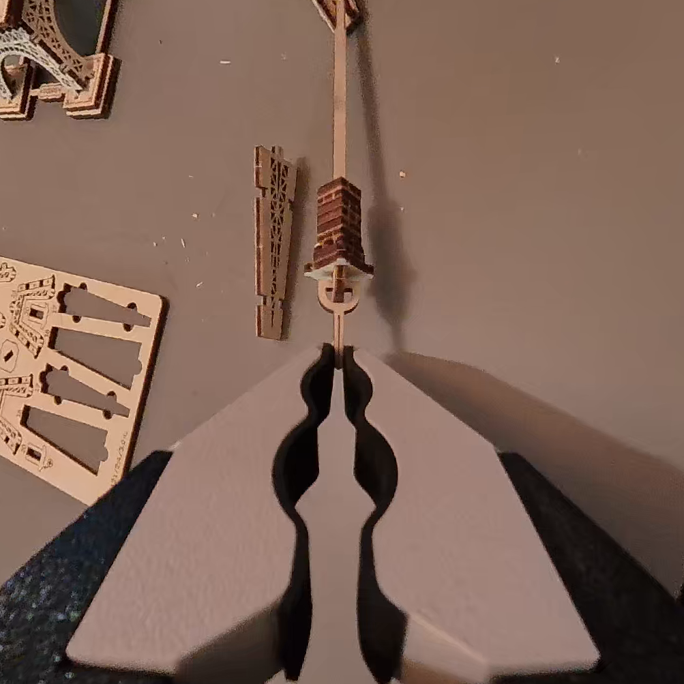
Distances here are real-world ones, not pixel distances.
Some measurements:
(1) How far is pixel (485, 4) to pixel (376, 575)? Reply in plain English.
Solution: My estimate is 16.7 centimetres.
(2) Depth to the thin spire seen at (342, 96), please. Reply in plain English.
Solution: Roughly 17.4 centimetres from the viewpoint.
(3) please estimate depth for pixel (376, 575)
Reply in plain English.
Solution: The camera is 7.1 centimetres from pixel (376, 575).
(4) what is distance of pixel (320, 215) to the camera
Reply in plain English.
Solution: 16.2 centimetres from the camera.
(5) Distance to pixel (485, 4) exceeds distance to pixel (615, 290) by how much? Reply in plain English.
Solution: My estimate is 3.2 centimetres.
